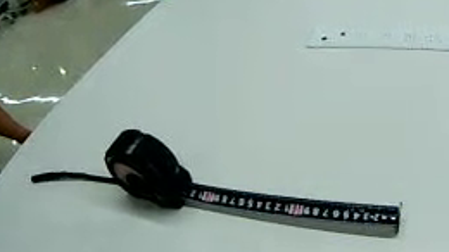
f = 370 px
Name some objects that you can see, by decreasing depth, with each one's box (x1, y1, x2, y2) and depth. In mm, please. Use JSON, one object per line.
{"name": "black tape measure", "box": [31, 129, 401, 236], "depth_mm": 357}
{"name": "small black round object", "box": [105, 129, 192, 209], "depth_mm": 357}

